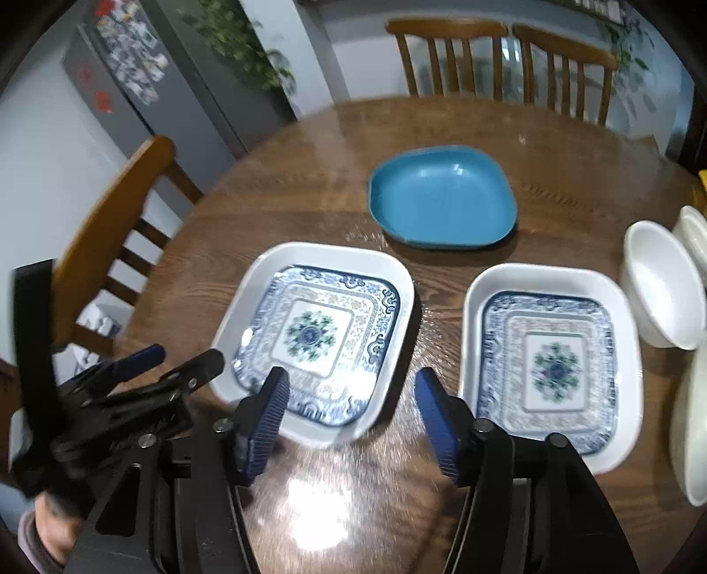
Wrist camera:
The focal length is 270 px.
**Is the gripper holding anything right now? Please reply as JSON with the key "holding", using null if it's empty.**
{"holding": null}

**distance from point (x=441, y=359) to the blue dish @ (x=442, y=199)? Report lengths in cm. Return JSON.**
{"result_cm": 16.0}

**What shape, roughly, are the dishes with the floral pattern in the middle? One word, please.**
Square

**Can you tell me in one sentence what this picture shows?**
Black gripper jaws reach over a wooden dining table set with two blue-and-white patterned dishes, a plain blue dish and some white bowls, with wooden chairs around it.

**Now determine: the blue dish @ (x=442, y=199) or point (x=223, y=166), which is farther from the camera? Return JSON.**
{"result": "point (x=223, y=166)"}

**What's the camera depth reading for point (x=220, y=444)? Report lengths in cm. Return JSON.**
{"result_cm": 6.7}

